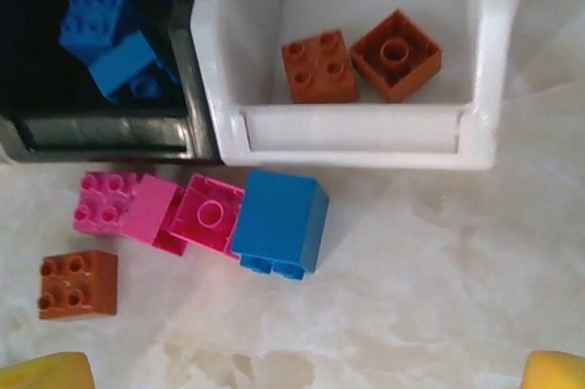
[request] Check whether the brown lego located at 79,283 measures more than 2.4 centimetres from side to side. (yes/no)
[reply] yes
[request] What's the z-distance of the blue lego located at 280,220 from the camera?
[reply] about 22.5 centimetres
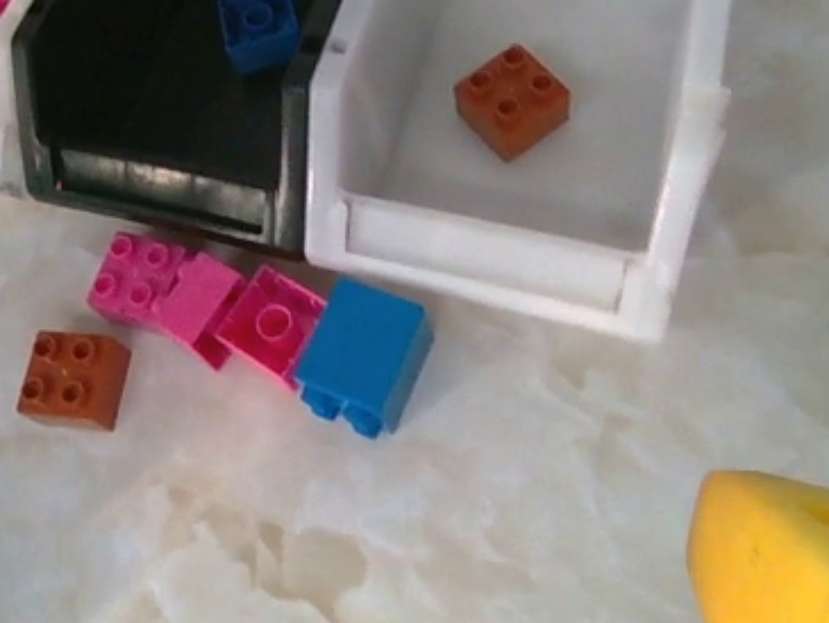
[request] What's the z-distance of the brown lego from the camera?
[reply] about 33.3 centimetres
